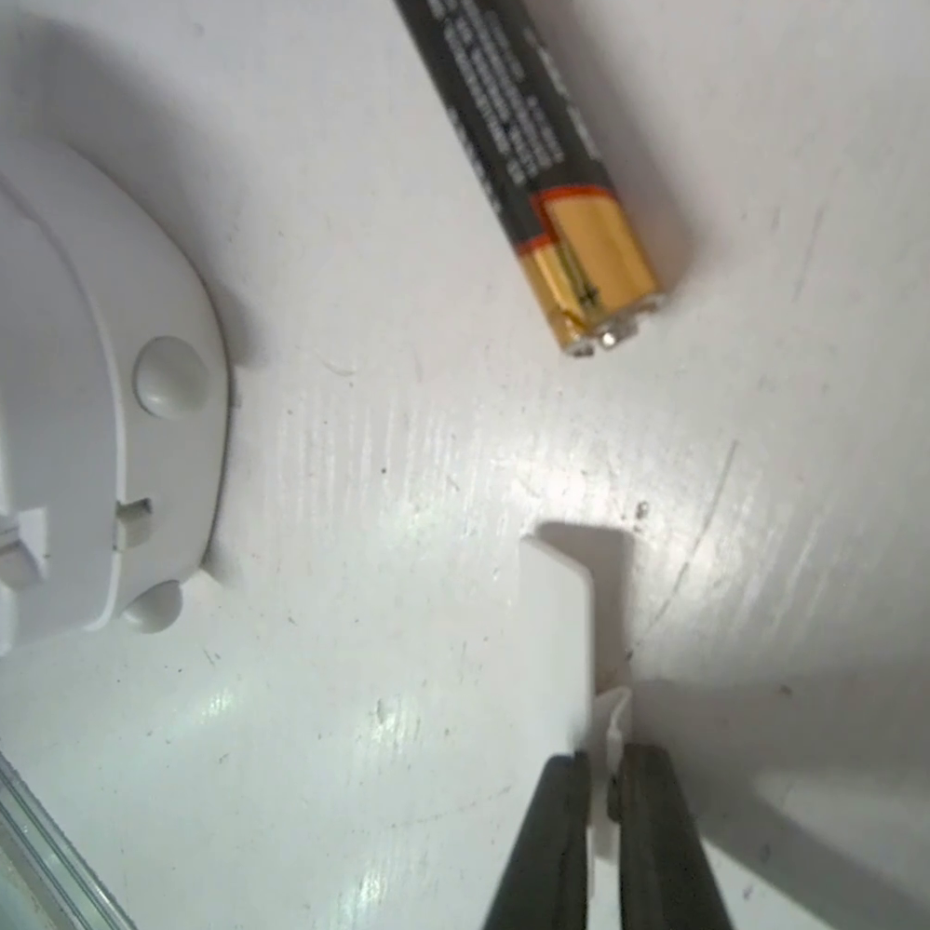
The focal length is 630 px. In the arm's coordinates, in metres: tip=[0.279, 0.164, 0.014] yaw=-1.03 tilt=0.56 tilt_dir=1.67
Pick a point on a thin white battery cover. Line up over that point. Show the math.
Thin white battery cover: at (579, 605)
Going straight down, the gripper lands at: (572, 762)
Gap right in the picture ≈ 0.001 m
Gap up in the picture ≈ 0.024 m
Picture right, in the arm's axes = (cos(yaw), sin(yaw)) = (cos(-1.03), sin(-1.03)) = (0.515, -0.857)
Picture up, in the arm's axes = (-sin(yaw), cos(yaw)) = (0.857, 0.515)
Move = gap right · picture right + gap up · picture up = 0.001 · (0.515, -0.857) + 0.024 · (0.857, 0.515) = (0.021, 0.012) m
Goal = tip + move = (0.279, 0.164) + (0.021, 0.012) = (0.300, 0.176) m
Distance to move = √(0.021² + 0.012²) = 0.024 m
Lined up before moving (within 0.02 m)? 0.024 ≥ 0.02, so no
